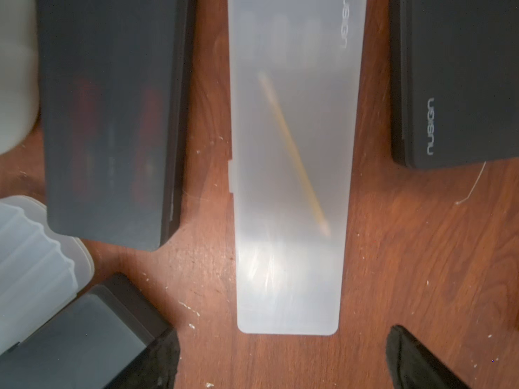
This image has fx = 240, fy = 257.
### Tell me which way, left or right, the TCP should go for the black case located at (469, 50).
right

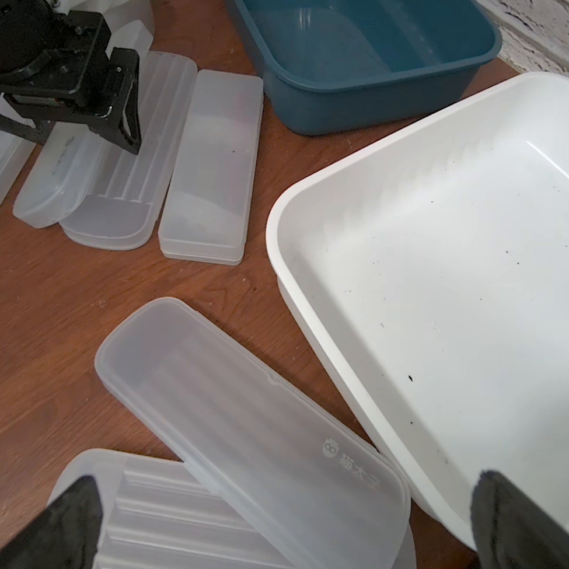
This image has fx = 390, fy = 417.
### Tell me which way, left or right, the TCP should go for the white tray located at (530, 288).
right

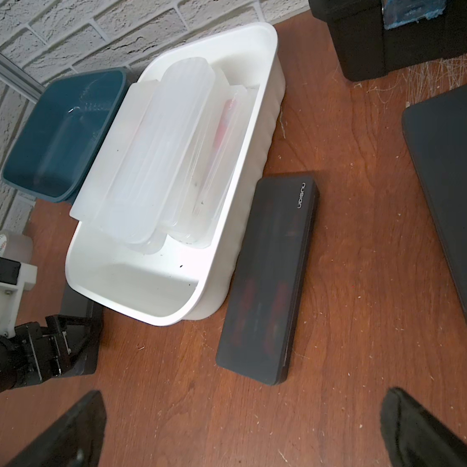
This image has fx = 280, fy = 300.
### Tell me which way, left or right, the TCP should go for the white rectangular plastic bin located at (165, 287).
left

